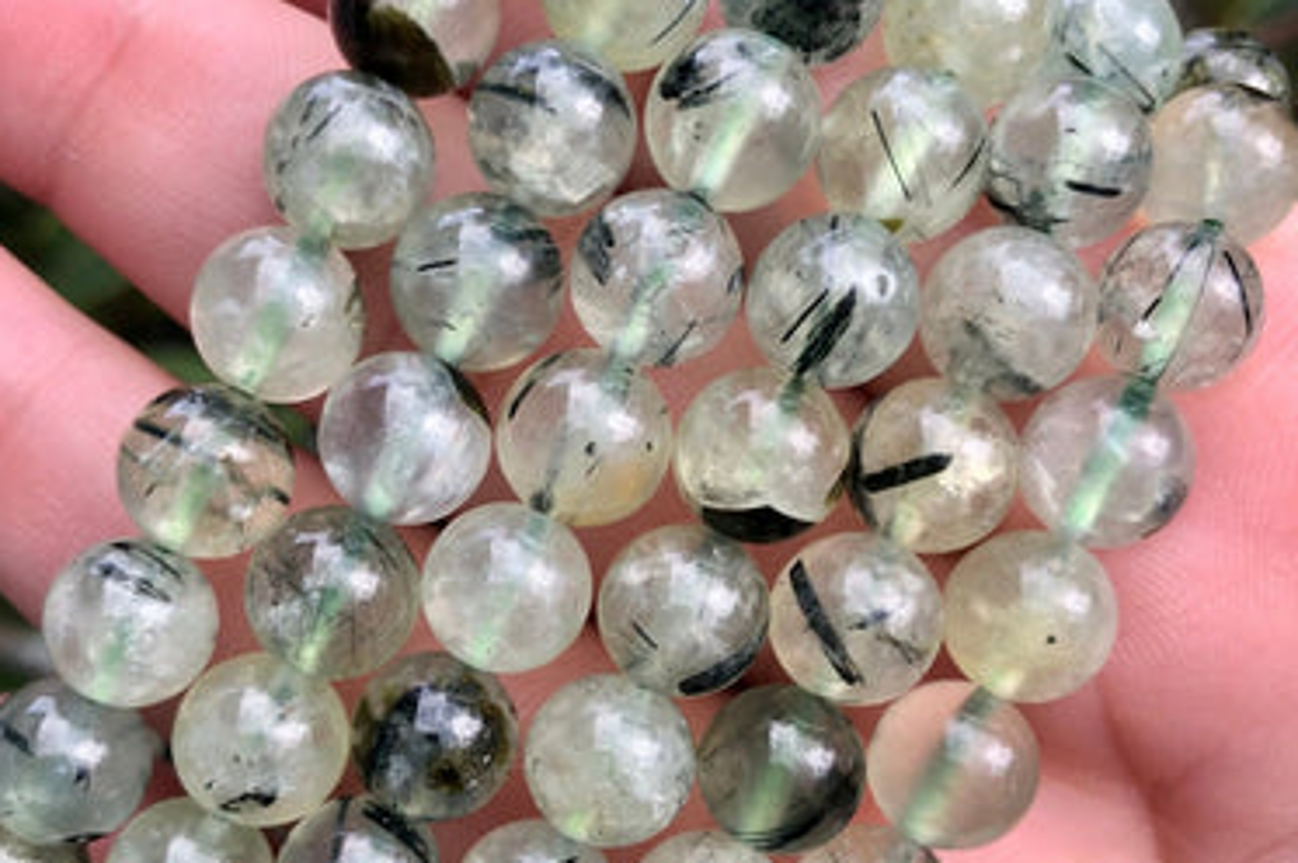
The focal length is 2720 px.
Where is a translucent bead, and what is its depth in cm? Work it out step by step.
Position in the image: (732, 120)
Endpoints: (701, 196), (767, 36)
Apparent size = sqrt((767 - 701)^2 + (196 - 36)^2) = 173 px
Actual size: about 1.0 cm
Distance from the camera = focal length * actual size / apparent size = 2720 * 1.0 / 173 = 15.7 cm
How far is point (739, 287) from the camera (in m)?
0.163
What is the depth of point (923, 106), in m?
0.161
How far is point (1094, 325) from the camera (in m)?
0.164
